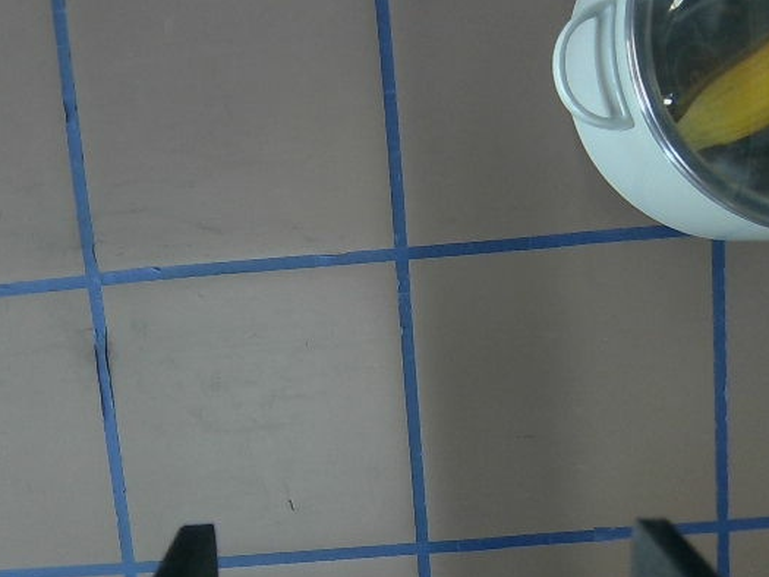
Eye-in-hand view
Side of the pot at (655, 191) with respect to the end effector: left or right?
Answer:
Right
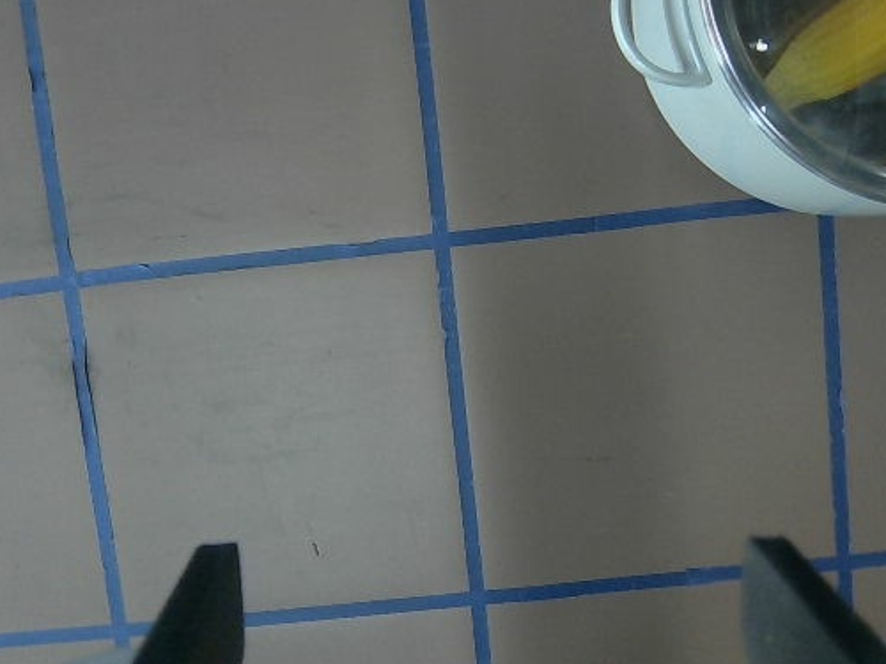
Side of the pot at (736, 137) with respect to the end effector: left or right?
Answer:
Right
